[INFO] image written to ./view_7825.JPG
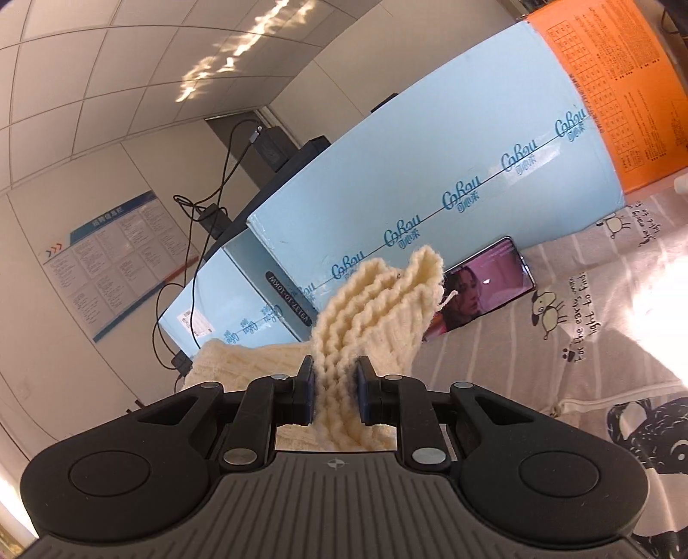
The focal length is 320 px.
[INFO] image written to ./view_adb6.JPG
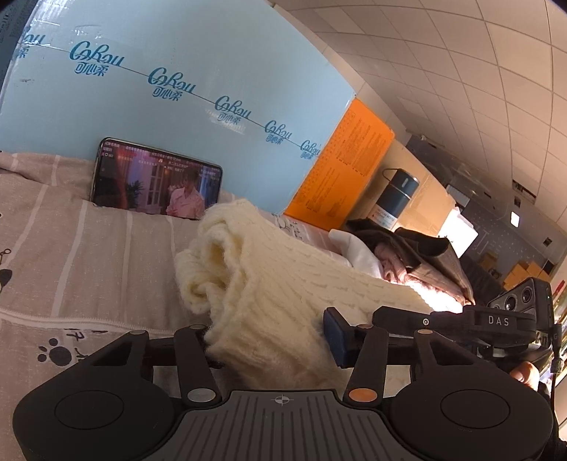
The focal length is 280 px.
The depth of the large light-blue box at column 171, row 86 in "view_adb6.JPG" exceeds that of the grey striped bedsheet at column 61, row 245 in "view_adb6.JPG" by 8.5 centimeters.
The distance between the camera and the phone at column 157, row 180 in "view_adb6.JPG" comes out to 26.6 centimeters.
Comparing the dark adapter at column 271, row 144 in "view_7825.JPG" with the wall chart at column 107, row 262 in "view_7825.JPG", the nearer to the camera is the dark adapter.
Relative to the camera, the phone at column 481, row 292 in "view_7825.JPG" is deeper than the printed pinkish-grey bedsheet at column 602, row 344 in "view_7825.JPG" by 18.1 centimeters.
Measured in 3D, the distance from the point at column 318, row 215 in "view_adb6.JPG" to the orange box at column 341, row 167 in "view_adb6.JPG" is 11.7 centimeters.
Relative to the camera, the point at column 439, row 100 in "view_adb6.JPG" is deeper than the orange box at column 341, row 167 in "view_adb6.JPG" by 269.1 centimeters.
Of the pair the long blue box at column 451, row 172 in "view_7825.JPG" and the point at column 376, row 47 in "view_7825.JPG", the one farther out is the point at column 376, row 47 in "view_7825.JPG".
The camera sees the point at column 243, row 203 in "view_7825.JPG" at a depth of 310.2 centimeters.
